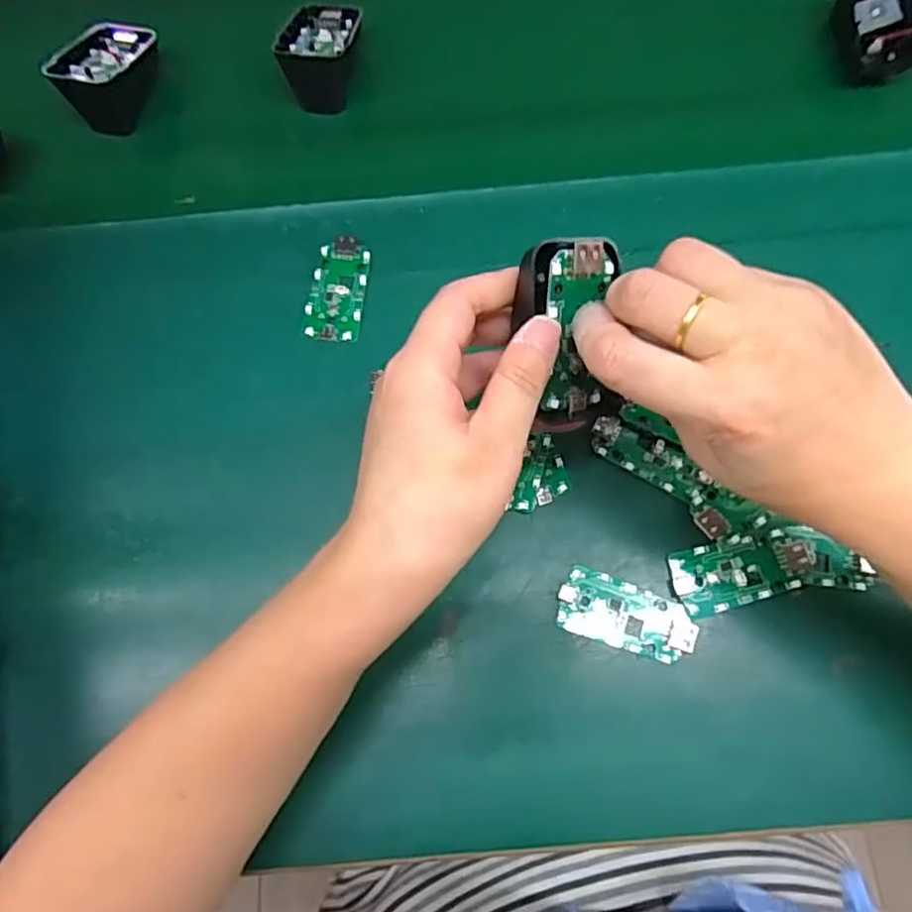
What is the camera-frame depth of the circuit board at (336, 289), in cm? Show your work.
Edges: (345, 236), (328, 342)
True size parallel to the image plane ≈ 6.1 cm
Apparent size = √((345 - 328)² + (342 - 236)²) = 107 px
Focal length ≈ 620 px
Depth = focal length × true size / apparent size = 620 × 6.1 / 107 = 35.3 cm
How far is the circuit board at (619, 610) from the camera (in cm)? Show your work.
Edges: (557, 593), (696, 641)
True size parallel to the image plane ≈ 7.0 cm
Apparent size = √((696 - 557)² + (641 - 593)²) = 147 px
Depth = focal length × true size / apparent size = 620 × 7.0 / 147 = 29.5 cm
